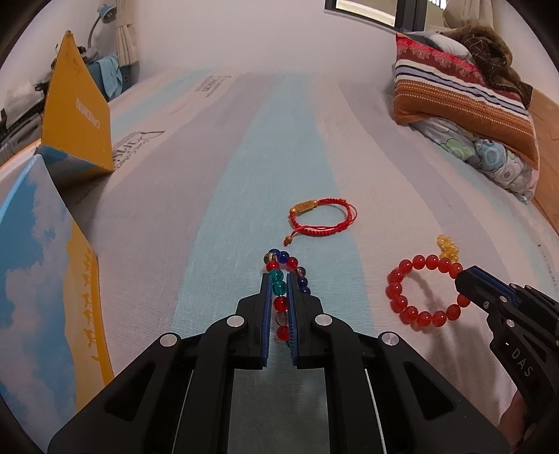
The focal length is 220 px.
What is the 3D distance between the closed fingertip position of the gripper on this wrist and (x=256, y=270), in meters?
0.040

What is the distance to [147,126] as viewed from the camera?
0.402m

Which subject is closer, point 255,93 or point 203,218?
point 203,218

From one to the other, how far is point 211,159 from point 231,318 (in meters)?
0.266

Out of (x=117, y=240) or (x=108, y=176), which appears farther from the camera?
(x=108, y=176)

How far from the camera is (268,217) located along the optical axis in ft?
0.692

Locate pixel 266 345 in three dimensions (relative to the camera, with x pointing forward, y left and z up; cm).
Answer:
(6.7, 0.4, -4.0)

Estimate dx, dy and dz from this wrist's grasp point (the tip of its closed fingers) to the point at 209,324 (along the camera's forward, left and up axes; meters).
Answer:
(0.003, 0.047, -0.031)

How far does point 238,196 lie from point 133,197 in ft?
0.438

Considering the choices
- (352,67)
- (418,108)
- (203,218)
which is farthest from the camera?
(352,67)

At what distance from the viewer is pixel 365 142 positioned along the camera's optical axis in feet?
1.372

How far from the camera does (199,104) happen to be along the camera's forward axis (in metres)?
0.523

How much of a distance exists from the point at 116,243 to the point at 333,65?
108.5cm

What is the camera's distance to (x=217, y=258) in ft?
0.564

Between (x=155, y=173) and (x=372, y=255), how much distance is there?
0.937ft

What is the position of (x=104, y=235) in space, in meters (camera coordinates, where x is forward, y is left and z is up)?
(0.172, 0.182, -0.005)

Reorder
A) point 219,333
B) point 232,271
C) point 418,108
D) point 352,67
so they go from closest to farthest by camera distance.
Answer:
point 219,333
point 232,271
point 418,108
point 352,67

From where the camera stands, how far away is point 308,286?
6.41 inches

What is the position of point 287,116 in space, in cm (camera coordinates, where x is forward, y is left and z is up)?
(46.4, -2.3, 27.2)

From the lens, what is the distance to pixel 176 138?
0.345 meters

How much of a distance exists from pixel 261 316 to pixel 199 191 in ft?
0.625

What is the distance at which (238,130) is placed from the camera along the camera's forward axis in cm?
38.0

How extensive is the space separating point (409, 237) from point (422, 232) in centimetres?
3.1

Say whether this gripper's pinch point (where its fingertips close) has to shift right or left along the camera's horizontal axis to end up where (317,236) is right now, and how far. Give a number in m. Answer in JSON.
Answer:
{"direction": "right", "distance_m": 0.037}

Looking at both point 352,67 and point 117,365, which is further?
point 352,67

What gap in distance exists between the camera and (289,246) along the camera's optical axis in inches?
7.40

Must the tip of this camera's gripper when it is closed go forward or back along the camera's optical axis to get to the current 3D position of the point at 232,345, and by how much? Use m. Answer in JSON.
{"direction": "back", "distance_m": 0.064}
